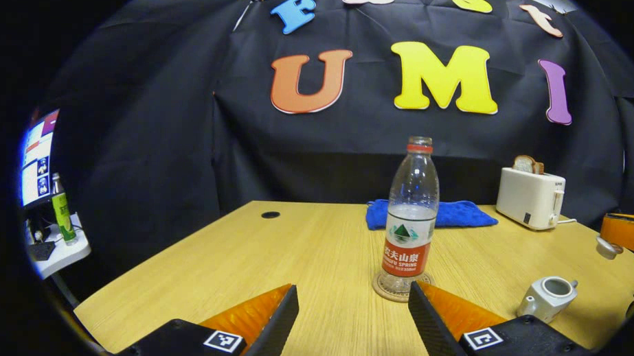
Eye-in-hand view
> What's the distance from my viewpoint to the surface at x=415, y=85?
21.3 inches
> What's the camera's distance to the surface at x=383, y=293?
8.6 inches
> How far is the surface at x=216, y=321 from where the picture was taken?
3.3 inches
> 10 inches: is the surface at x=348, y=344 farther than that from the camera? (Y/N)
N
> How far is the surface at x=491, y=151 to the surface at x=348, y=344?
26.2 inches
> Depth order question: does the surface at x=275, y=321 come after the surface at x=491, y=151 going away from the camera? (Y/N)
N
